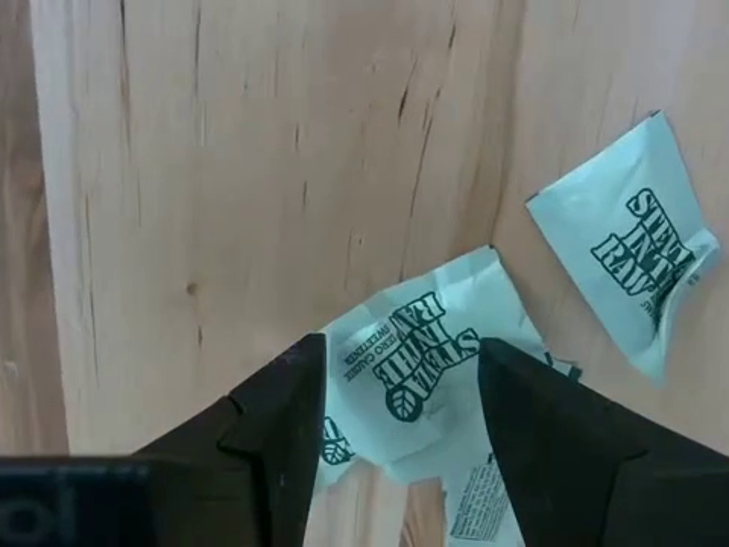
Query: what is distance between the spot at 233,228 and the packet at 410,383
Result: ~5.7 centimeters
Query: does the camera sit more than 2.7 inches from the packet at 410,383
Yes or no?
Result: yes
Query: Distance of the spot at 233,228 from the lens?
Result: It's 11.4 centimeters away.
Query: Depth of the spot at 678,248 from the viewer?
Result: 11.9 centimeters, roughly.
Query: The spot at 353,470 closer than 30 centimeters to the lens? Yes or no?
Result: yes
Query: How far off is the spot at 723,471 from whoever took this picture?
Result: Around 4.5 centimeters.
